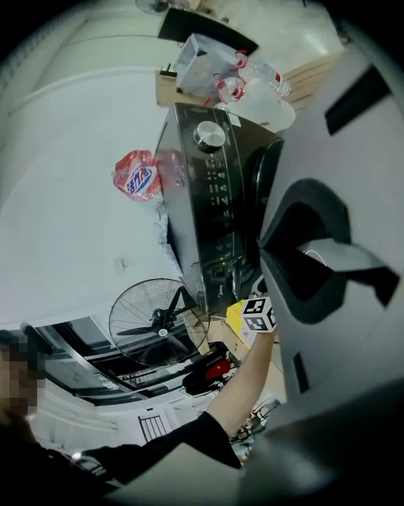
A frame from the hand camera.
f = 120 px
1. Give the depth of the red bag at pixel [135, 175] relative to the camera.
I'd say 15.1 inches.
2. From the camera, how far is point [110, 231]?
30.5 inches, roughly.
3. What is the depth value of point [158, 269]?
Looks like 40.2 inches.
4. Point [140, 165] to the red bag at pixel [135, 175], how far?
It's about 1.7 inches.
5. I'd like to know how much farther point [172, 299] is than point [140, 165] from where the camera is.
Approximately 17.9 inches.
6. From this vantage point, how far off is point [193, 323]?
47.0 inches, roughly.
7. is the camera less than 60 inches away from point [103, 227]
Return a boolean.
true
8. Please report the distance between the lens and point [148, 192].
It's about 16.4 inches away.
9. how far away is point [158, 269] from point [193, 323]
The distance is about 28.6 inches.
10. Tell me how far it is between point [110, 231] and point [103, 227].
Somewhere around 2.5 inches.
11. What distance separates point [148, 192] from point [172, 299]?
roughly 28.5 inches
